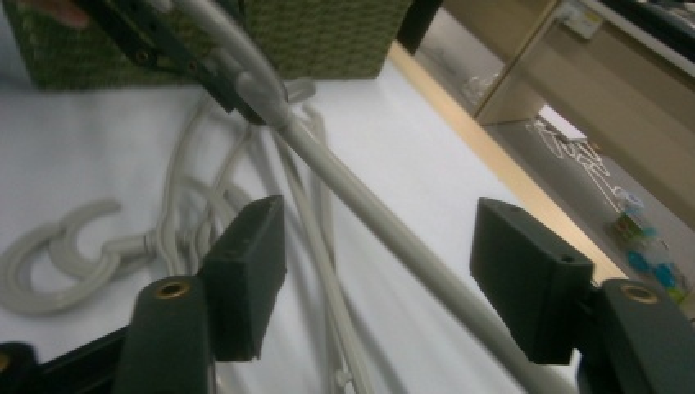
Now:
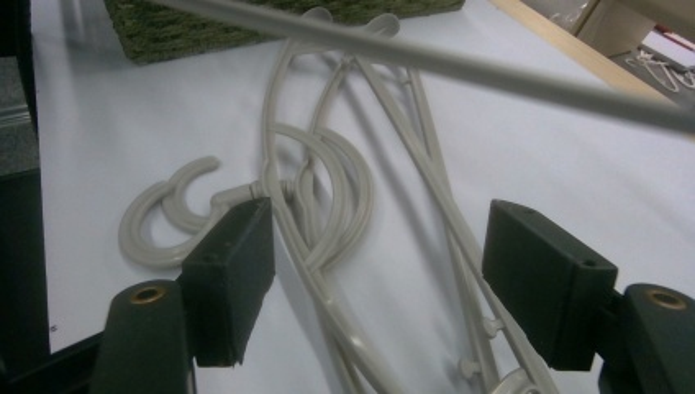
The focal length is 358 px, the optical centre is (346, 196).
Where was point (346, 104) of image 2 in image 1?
[252, 163]
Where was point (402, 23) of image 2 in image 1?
[319, 87]
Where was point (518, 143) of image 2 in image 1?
[401, 212]
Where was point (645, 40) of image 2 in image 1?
[540, 111]
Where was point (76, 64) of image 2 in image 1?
out of view
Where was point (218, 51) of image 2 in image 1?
[136, 90]
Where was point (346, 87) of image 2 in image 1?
[258, 143]
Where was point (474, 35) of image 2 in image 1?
[383, 105]
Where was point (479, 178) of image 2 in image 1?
[362, 241]
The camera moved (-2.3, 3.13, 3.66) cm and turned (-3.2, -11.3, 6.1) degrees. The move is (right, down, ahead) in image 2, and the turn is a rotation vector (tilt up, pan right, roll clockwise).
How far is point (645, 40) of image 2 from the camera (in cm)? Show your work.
Match in image 1: (540, 111)
Lens distortion: small
Without the rotation = (540, 111) rotated by (3.2, 11.3, -6.1) degrees = (635, 48)
Parallax in x = 635 - 645 = -10 px
Pixels from centre = 635 - 346 = 289 px
Depth = (focal length · move right - pixels from centre · move ahead) / parallax = (358 · (-2.3) - 289 · 3.66) / (-10) = (-823.4 - 1057.74) / (-10) = -1881.14 / (-10) = 188.1 cm
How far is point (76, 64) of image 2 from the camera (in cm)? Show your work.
Match in image 1: out of view, so can't triangulate
Depth by eye ≈ 29.8 cm
